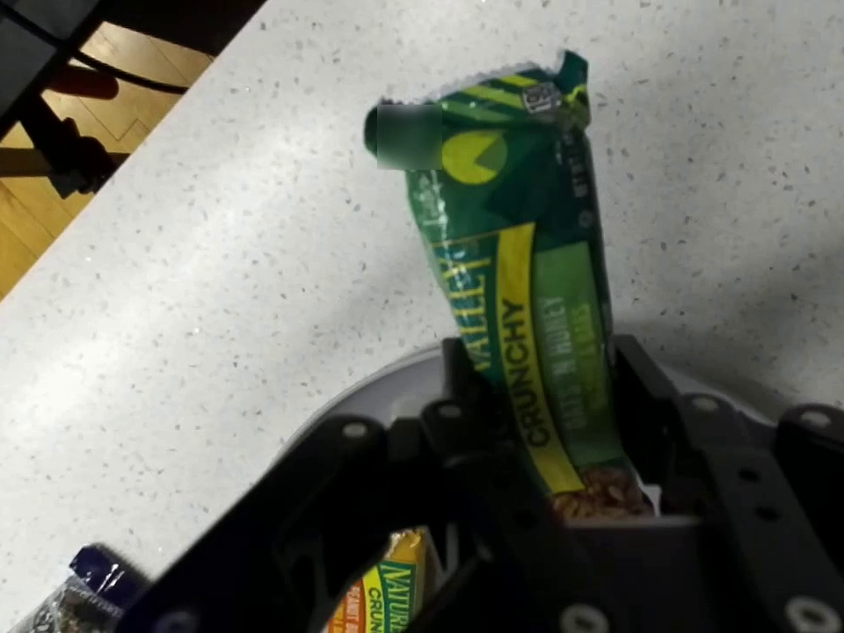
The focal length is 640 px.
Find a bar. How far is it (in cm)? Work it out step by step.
Location: (505, 212)
Edge pixels: (473, 84), (528, 457)
Size in pixels = √((528 − 473)² + (457 − 84)²) = 377 px
Physical size ≈ 8.4 cm
Depth = focal length × physical size / size in pixels = 640 × 8.4 / 377 = 14.3 cm
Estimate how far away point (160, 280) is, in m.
0.27
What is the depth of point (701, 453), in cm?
10.4
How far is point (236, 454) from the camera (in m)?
0.29
